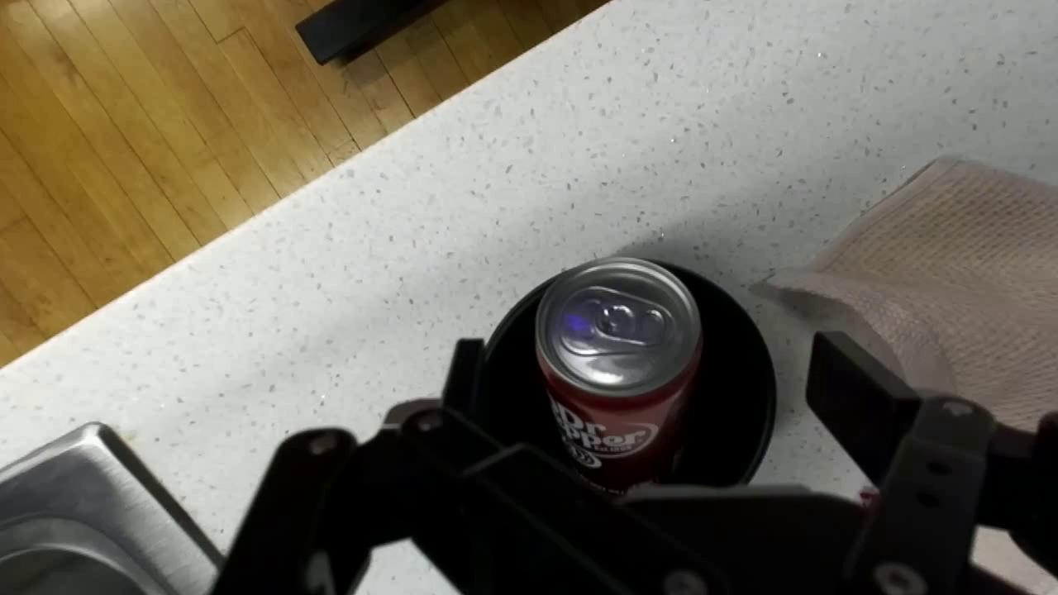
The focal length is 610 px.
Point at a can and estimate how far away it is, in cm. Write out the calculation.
Position in the image: (621, 412)
Edge pixels: (547, 394), (702, 346)
Apparent span = sqrt((702 - 547)^2 + (394 - 346)^2) = 162 px
True span ≈ 5.6 cm
Distance = focal length * true span / apparent span = 610 * 5.6 / 162 = 21.1 cm
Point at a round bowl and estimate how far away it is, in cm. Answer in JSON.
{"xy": [739, 389], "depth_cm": 25.2}
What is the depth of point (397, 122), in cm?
119.4
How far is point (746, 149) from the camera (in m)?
0.285
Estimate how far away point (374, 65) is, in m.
1.169
